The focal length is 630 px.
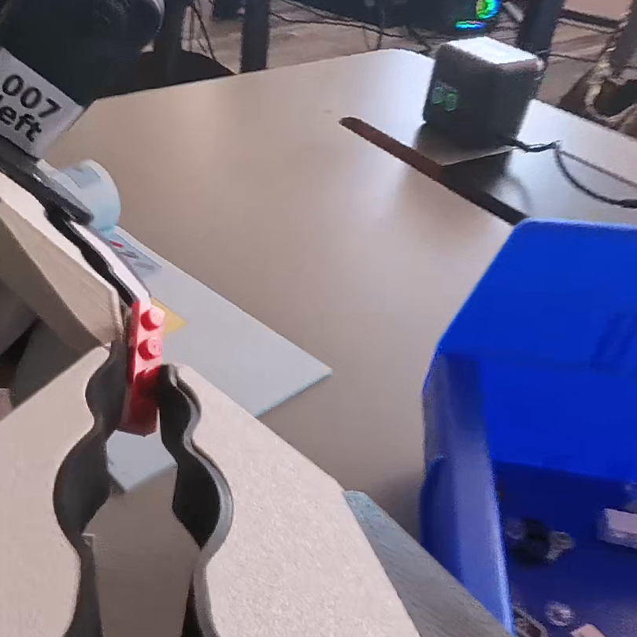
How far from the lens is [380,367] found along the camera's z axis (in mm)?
341

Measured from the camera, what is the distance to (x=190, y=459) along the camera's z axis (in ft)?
0.328

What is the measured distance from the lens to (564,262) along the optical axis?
0.254 metres

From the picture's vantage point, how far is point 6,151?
0.756 ft

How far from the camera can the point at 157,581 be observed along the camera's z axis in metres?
0.218

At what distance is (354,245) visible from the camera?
440mm

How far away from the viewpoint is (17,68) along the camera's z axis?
0.782 ft

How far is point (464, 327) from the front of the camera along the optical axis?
0.268m
